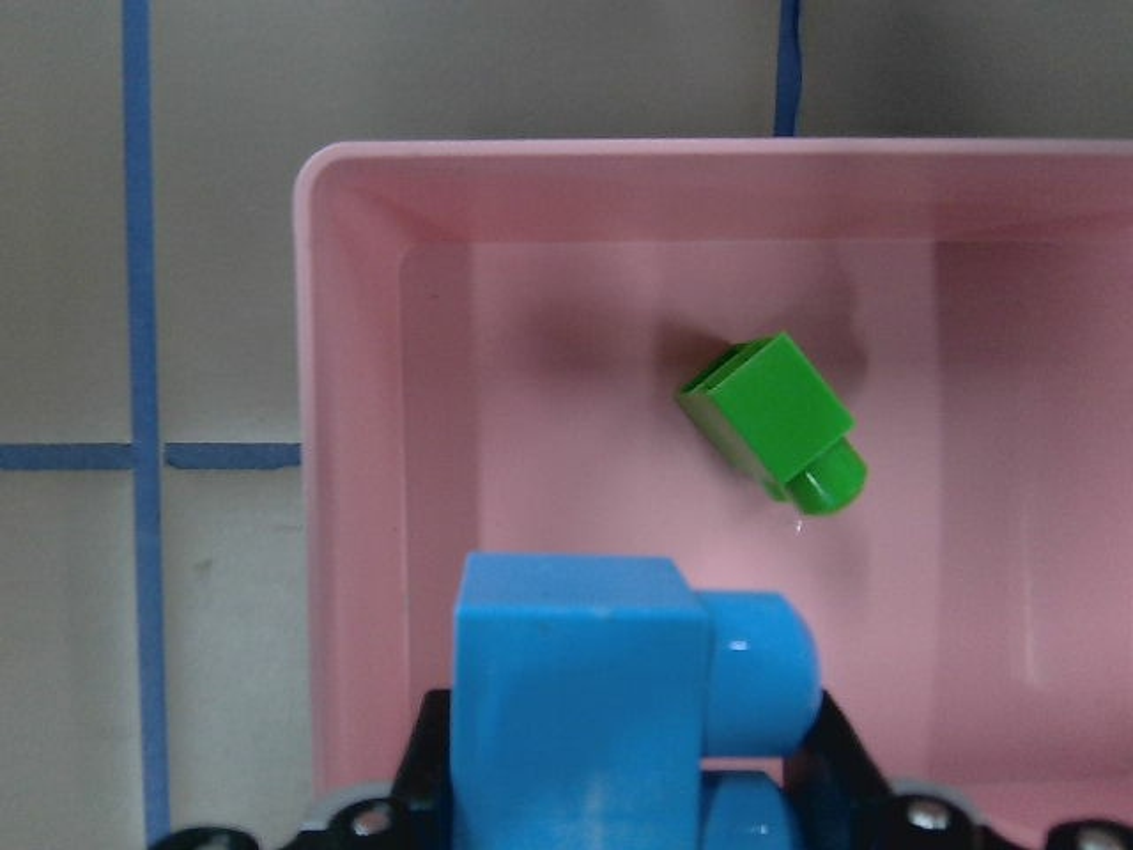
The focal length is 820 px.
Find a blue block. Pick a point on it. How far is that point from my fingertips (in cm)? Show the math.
Where the fingertips would meet: at (634, 722), depth ≈ 16.0 cm
Blue block: at (585, 654), depth ≈ 11.8 cm
Forward = object depth - fingertip depth = 11.8 - 16.0 = -4.2 cm
Right of the fingertips ≈ -1.0 cm
Down from the fingertips ≈ -2.5 cm
Straight-line distance = sqrt(forward^2 + right^2 + down^2) = sqrt((-4.2)^2 + (-1.0)^2 + (-2.5)^2) = 5.0 cm
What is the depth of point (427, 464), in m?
0.318
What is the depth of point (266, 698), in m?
0.326
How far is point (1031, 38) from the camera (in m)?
0.321
